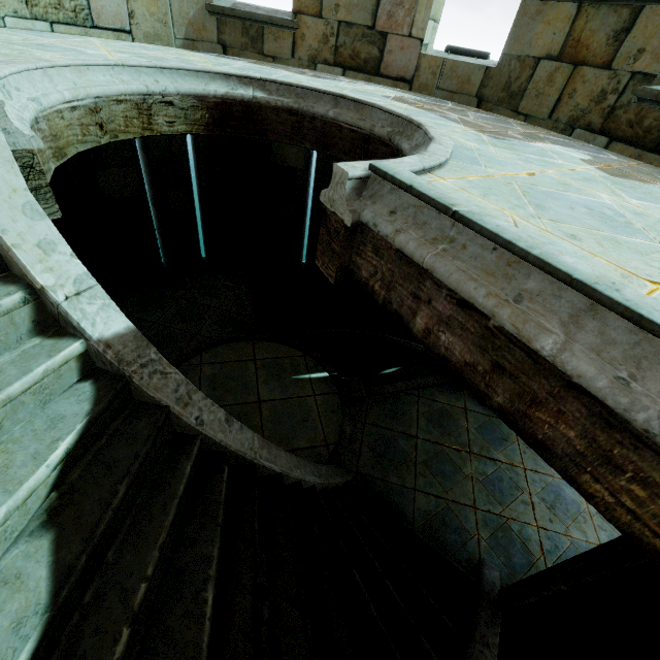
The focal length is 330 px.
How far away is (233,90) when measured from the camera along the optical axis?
401 centimetres

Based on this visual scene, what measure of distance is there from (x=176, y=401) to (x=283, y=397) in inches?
147

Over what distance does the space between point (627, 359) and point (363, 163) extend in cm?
153

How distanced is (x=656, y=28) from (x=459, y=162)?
3347mm

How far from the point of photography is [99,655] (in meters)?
1.62

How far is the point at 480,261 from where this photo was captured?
1381mm

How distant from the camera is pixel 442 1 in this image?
542cm

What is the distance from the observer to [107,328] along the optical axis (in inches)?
82.7

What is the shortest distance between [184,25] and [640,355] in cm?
757

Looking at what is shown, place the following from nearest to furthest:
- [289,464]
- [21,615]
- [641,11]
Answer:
[21,615] → [289,464] → [641,11]

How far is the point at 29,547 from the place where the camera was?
1.67m

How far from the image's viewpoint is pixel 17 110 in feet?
7.30

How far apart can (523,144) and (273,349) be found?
5.25 metres

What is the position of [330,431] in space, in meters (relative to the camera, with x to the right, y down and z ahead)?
(0.01, 1.74, 5.67)

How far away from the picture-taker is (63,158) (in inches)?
114

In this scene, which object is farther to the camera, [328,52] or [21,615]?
[328,52]

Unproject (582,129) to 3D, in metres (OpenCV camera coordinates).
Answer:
(3.28, -2.61, 4.29)

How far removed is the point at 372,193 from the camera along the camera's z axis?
1809mm

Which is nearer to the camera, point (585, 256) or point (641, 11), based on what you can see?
point (585, 256)

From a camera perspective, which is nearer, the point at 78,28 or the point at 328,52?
the point at 78,28

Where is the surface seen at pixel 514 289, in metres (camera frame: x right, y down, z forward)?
(0.71, -0.16, 1.28)

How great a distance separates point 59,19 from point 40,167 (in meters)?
4.77

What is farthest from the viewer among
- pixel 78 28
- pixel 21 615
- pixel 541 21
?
pixel 78 28
